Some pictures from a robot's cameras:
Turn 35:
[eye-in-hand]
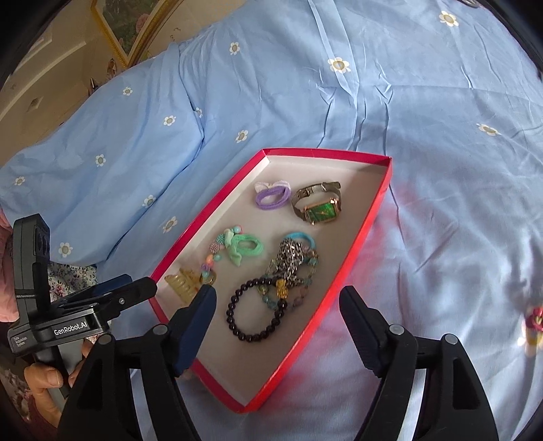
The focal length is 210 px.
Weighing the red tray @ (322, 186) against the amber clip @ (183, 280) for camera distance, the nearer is the amber clip.
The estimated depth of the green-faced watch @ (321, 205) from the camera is 20.3 centimeters.
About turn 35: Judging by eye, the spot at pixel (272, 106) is 46.3 centimeters from the camera.
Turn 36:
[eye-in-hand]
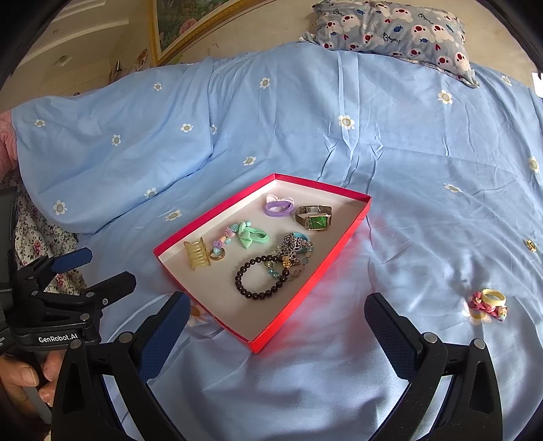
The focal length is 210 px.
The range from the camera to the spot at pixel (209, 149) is 75.6 centimeters.
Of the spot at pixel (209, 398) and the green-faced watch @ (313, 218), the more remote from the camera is the green-faced watch @ (313, 218).
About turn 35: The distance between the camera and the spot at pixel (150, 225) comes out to 46.7 centimeters.
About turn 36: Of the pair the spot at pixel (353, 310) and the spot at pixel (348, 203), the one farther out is the spot at pixel (348, 203).
